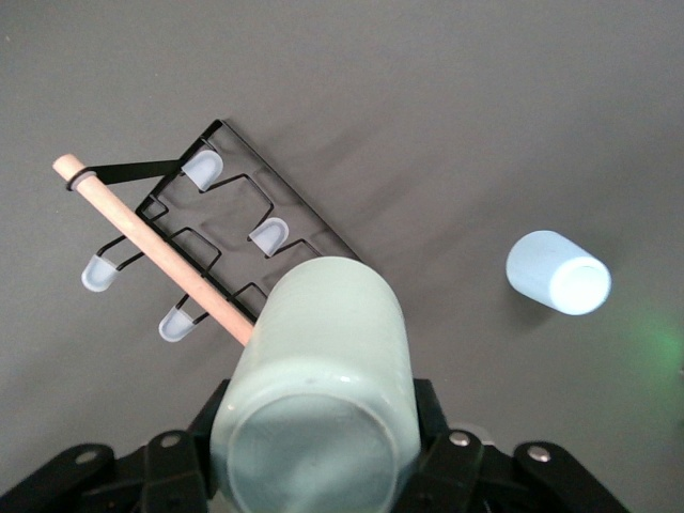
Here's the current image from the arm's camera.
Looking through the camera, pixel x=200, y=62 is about sixteen inches away.
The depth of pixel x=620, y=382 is twenty inches.
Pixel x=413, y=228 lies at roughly seventeen inches from the camera.
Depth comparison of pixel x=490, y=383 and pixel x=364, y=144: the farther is pixel x=490, y=383.
